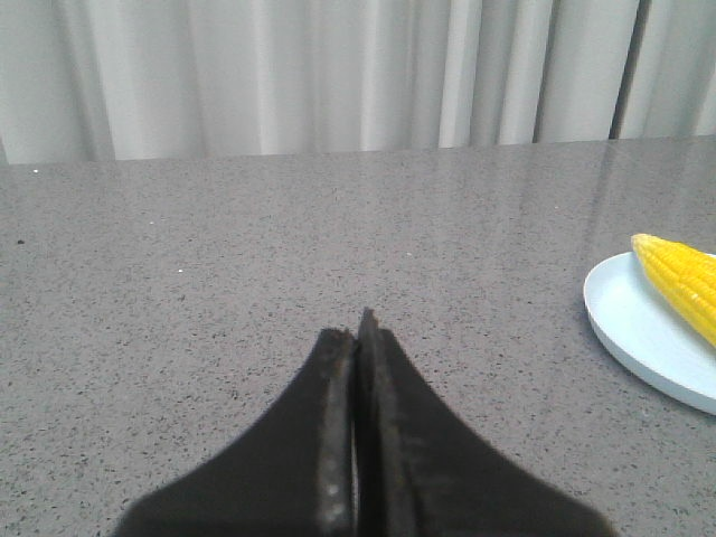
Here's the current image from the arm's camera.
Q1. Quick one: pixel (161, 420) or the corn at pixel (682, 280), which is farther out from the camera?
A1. corn at pixel (682, 280)

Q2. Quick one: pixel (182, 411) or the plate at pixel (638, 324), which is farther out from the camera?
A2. plate at pixel (638, 324)

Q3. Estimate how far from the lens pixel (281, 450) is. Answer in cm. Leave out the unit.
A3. 7.2

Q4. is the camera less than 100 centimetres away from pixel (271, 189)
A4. Yes

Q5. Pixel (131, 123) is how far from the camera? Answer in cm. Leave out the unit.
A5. 68.1

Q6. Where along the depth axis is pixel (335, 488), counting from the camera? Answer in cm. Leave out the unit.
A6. 6.4

